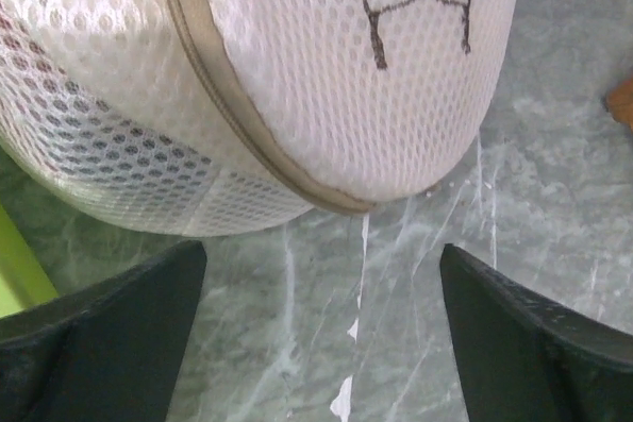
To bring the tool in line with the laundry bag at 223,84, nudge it left.
